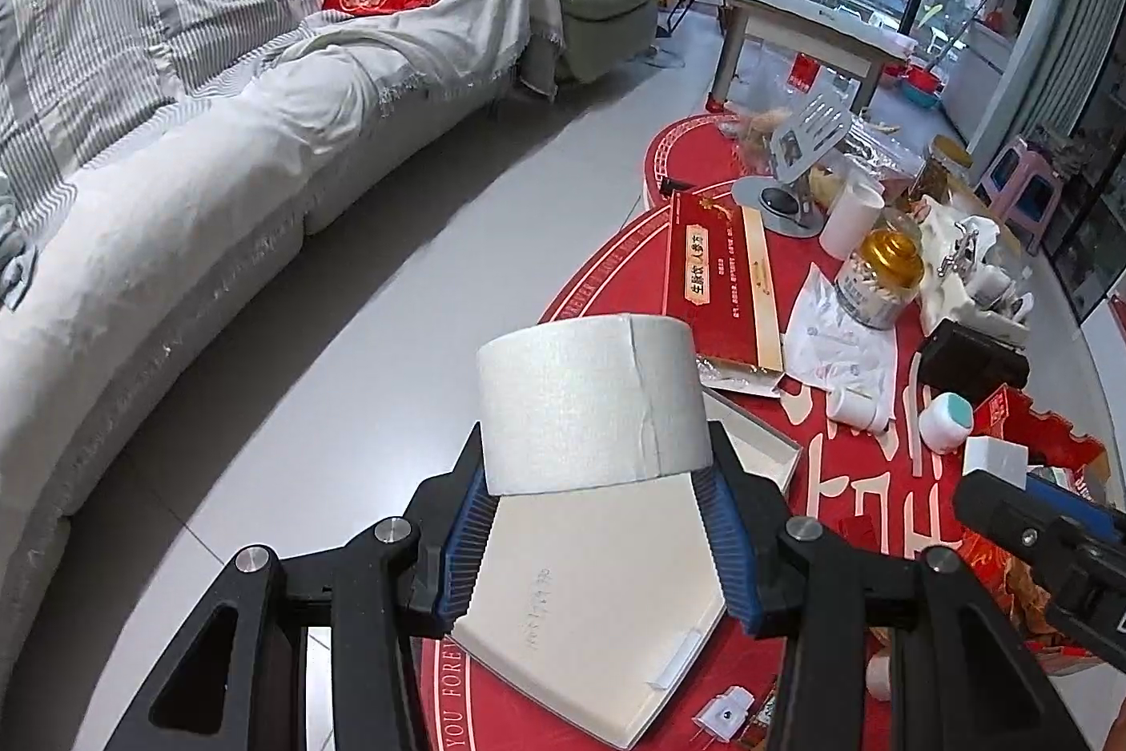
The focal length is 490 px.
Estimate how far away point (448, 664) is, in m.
0.27
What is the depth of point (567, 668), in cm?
27.5
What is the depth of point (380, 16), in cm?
99.3
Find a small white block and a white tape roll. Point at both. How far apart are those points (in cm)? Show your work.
Small white block: at (998, 457), depth ~ 12.5 cm
White tape roll: at (584, 402), depth ~ 8.2 cm
Difference across the image ~ 14.8 cm
Depth difference = 12.5 - 8.2 = 4.3 cm
Straight-line distance = sqrt(difference across the image**2 + depth difference**2) = sqrt(14.8**2 + 4.3**2) = 15.4 cm
